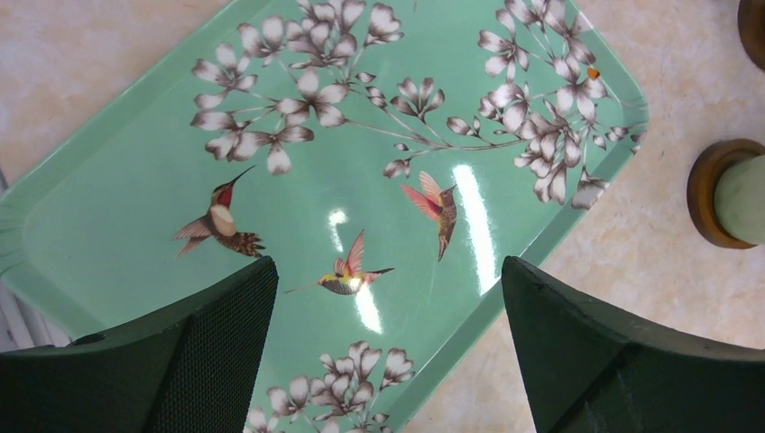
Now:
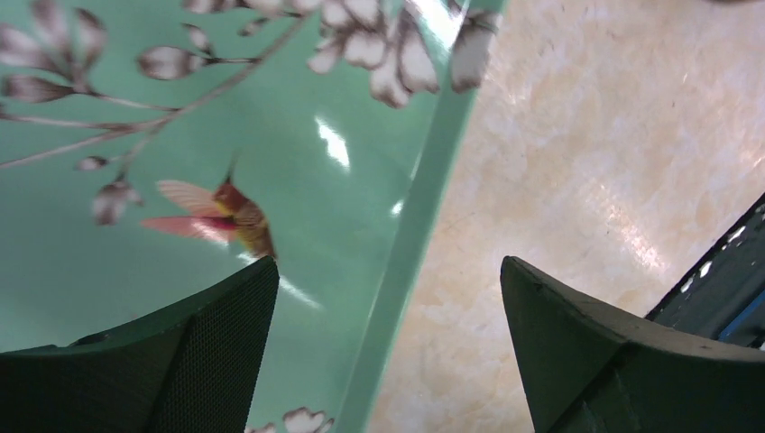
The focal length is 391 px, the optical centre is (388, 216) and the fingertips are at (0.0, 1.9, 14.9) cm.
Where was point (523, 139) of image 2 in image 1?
[592, 255]
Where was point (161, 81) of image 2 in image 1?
[452, 131]
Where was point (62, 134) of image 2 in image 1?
[399, 129]
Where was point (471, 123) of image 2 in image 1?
[573, 230]
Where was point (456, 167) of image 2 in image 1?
[555, 251]
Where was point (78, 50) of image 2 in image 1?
[428, 102]
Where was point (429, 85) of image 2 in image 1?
[560, 199]
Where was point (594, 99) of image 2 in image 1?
[634, 254]
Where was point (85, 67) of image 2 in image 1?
[427, 109]
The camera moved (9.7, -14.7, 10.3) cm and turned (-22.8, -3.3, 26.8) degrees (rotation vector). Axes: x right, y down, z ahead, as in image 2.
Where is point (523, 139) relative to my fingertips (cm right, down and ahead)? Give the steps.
Match in image 1: (592, 255)
Lens distortion: small
Without the rotation = (592, 255) rotated by (22.8, 3.3, -26.8) degrees = (598, -18)
Disparity in y = -18 - 139 = -157 px
Pixels from centre = -18 - 216 = -234 px
Depth = (focal length * move down - pixels from centre * move ahead) / disparity = (391 * (-14.7) - (-234) * 10.3) / (-157) = (-5747.7 - (-2410.2)) / (-157) = -3337.5 / (-157) = 21.3 cm
Right of the camera = (x - centre x) * depth / focal length = (523 - 388) * 21.3 / 391 = 7.4 cm
Down from the camera = (y - centre y) * depth / focal length = (139 - 216) * 21.3 / 391 = -4.2 cm
From the fingertips = (right, down, depth) - fingertips = (7.4, -4.2, 21.3) - (0.0, 1.9, 14.9) = (7.4, -6.1, 6.4) cm
Is that point where the fingertips would close? no
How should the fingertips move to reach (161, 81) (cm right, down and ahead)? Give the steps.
Match in image 1: (452, 131)
Lens distortion: small
Without the rotation = (452, 131) rotated by (22.8, 3.3, -26.8) degrees = (394, -86)
Disparity in x = 394 - 161 = 233 px
Pixels from centre = 394 - 388 = 6 px
Depth = (focal length * move right - pixels from centre * move ahead) / disparity = (391 * 9.7 - 6 * 10.3) / 233 = (3792.7 - 61.8) / 233 = 3730.9 / 233 = 16.0 cm
Right of the camera = (x - centre x) * depth / focal length = (161 - 388) * 16.0 / 391 = -9.3 cm
Down from the camera = (y - centre y) * depth / focal length = (81 - 216) * 16.0 / 391 = -5.5 cm
From the fingertips = (right, down, depth) - fingertips = (-9.3, -5.5, 16.0) - (0.0, 1.9, 14.9) = (-9.3, -7.4, 1.1) cm
Is that point where the fingertips would close? no
